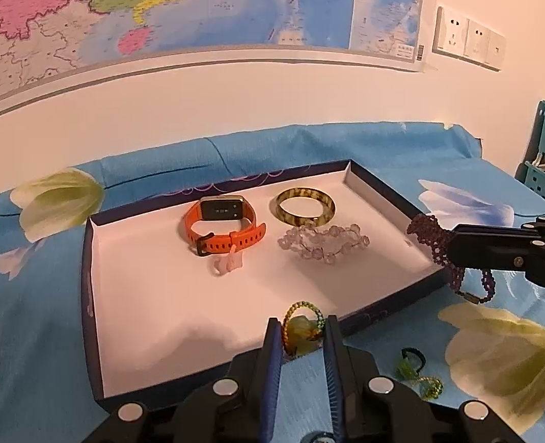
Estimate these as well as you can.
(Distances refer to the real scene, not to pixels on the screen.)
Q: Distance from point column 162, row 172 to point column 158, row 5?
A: Around 19.7 centimetres, point to point.
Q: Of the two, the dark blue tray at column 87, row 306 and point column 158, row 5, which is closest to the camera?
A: The closer one is the dark blue tray at column 87, row 306.
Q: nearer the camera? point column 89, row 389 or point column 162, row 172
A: Point column 89, row 389 is closest.
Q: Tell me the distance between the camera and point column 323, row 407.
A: 16.1 centimetres.
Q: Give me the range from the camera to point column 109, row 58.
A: Depth: 27.6 centimetres.
